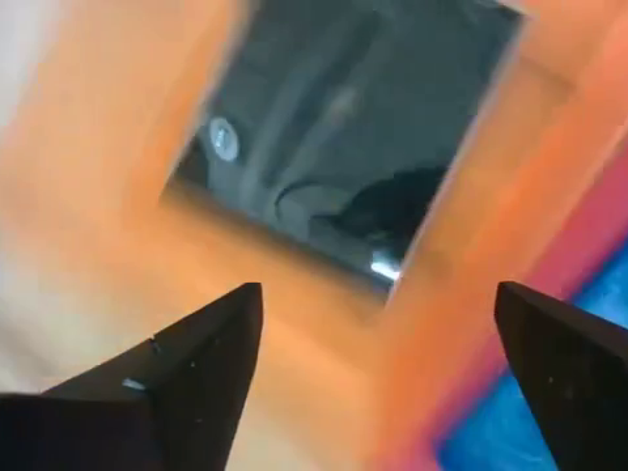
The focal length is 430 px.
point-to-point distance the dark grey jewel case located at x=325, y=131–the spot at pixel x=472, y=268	9.8 cm
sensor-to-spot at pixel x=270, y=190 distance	21.9 cm
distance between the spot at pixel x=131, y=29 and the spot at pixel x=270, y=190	11.2 cm
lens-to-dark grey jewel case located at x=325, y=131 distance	20.8 cm
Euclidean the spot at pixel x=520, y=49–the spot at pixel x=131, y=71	19.4 cm
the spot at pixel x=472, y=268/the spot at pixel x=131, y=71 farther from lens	the spot at pixel x=131, y=71
